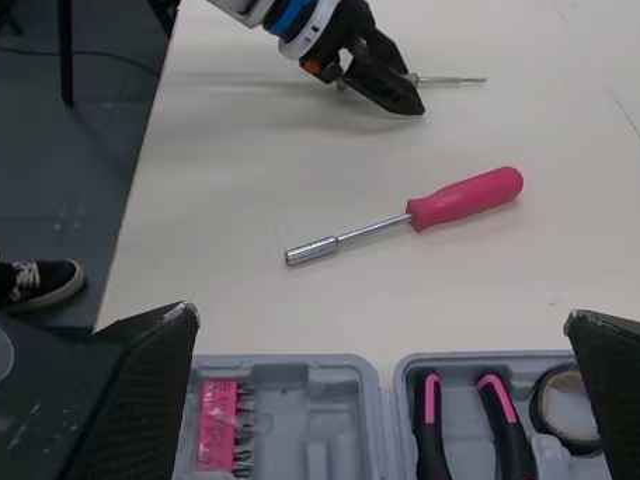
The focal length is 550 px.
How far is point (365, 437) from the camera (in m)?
0.248
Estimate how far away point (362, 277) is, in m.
0.334
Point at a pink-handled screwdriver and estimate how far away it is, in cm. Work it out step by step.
Pixel: (494, 188)
Edge pixels: (285, 258), (522, 179)
Apparent span = √((522 - 285)² + (258 - 179)²) = 250 px
Real span ≈ 16.8 cm
Depth = focal length · real span / apparent span = 550 · 16.8 / 250 = 37.0 cm
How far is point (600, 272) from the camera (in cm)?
34.2
